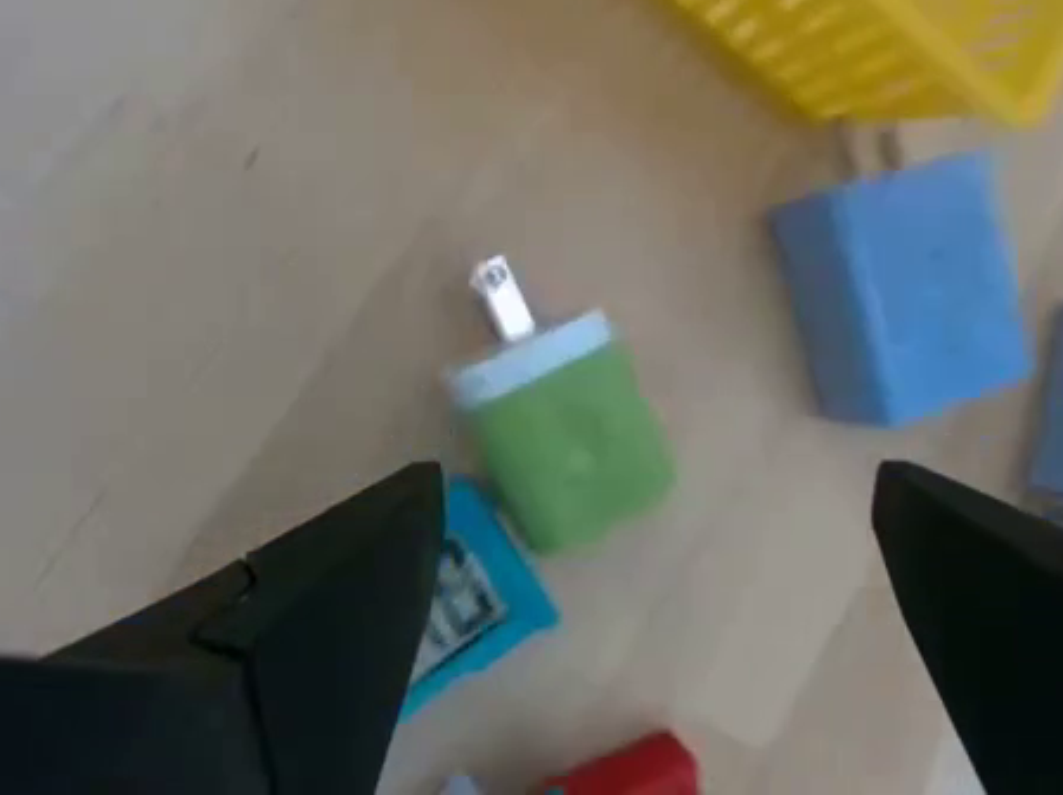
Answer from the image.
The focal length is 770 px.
Input: Someone behind the camera has a finger on the blue plug block near (893, 240). Should I tell them to slide it left or right to reach the green block near (562, 419)?
Output: Left.
Input: Looking at a see-through print of this image from behind, is the blue plug block near (893, 240) to the left or right of the green block near (562, 419)?
Output: Left.
